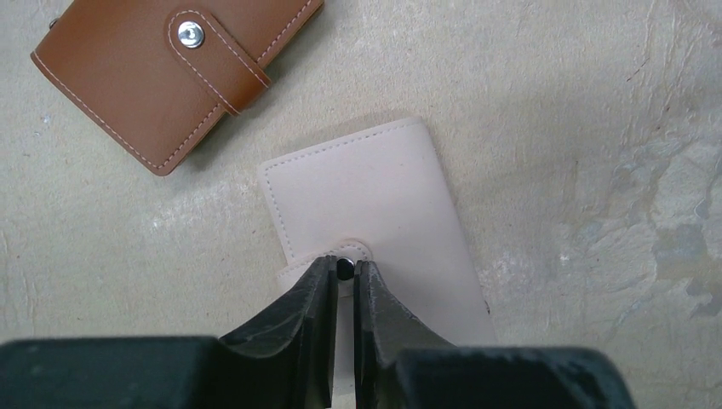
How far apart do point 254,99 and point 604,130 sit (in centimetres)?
15.6

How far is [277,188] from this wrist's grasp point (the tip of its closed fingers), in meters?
0.049

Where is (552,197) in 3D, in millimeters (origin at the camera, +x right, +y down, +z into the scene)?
(86, -5, 168)

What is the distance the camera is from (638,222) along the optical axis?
16.9 cm

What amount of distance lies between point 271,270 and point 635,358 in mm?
180

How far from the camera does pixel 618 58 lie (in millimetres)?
163

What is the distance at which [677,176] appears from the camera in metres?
0.167

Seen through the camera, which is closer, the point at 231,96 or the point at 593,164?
the point at 231,96

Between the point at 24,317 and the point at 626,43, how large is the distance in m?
0.306

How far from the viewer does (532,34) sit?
0.531 feet

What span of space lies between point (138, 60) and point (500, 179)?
0.522 feet

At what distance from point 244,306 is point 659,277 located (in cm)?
19.7

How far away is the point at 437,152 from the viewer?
16.6 centimetres

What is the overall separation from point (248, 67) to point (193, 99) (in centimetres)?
2.5

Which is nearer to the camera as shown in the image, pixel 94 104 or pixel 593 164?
pixel 94 104

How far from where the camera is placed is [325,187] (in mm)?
165

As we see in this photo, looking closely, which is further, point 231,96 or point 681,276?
point 681,276

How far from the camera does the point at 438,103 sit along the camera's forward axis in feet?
0.539

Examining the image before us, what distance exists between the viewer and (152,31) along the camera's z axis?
0.141 m

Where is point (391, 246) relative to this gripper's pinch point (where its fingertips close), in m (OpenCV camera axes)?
(0.019, -0.007, 0.018)

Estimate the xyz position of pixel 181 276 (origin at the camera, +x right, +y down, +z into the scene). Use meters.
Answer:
(-0.087, 0.032, 0.171)

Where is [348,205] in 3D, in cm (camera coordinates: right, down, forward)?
(-0.8, -0.1, 16.5)

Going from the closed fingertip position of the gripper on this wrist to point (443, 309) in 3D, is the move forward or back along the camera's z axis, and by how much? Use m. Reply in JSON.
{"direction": "forward", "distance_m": 0.022}

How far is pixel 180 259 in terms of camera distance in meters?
0.170

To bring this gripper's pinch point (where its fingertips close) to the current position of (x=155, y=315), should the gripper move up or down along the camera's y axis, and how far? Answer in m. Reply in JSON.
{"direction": "down", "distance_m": 0.027}
